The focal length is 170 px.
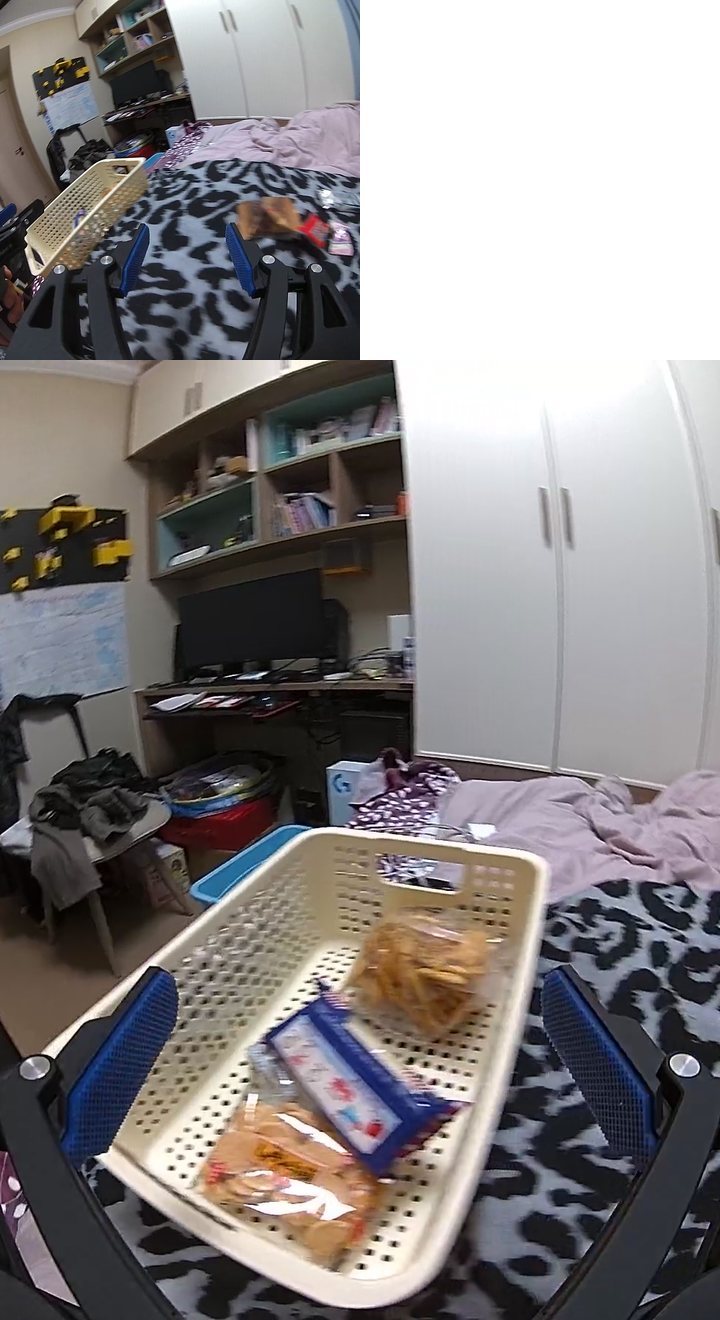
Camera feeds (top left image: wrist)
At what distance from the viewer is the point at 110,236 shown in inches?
9.40

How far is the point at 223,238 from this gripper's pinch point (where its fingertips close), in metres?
0.081

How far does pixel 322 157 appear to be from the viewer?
49.6 cm

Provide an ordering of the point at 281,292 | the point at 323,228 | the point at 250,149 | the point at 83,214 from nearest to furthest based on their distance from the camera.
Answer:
the point at 281,292, the point at 323,228, the point at 83,214, the point at 250,149

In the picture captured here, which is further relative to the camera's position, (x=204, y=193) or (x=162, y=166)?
(x=162, y=166)

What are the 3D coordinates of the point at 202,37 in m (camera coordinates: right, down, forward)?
(0.152, -1.039, 0.909)

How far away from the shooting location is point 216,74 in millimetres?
1060

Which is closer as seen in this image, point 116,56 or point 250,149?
point 250,149

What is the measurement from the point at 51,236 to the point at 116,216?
20.9 cm

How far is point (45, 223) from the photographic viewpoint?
29.4 cm

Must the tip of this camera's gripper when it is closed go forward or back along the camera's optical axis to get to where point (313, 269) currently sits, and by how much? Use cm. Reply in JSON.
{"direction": "back", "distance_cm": 7.5}

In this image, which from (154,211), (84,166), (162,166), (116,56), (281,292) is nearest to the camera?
(281,292)

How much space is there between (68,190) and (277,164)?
2.125ft

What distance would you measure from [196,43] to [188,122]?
0.660m

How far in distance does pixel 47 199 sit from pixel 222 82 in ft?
9.610

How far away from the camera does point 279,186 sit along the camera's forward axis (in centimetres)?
23.3

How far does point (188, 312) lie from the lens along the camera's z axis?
0.126 meters

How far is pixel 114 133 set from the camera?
7.599 feet

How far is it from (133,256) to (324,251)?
0.641ft

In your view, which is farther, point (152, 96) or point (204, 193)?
point (152, 96)

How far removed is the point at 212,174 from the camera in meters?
0.311

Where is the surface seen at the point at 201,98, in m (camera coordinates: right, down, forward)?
(0.165, -0.655, 1.239)

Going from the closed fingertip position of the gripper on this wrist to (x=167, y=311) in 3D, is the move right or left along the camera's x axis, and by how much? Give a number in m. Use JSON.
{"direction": "left", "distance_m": 0.021}

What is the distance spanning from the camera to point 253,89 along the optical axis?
98.2cm

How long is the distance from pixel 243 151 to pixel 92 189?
1.844ft

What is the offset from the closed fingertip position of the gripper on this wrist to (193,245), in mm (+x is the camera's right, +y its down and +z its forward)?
(9, 40, 65)

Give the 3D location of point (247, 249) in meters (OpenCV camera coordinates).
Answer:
(0.036, 0.038, 0.082)
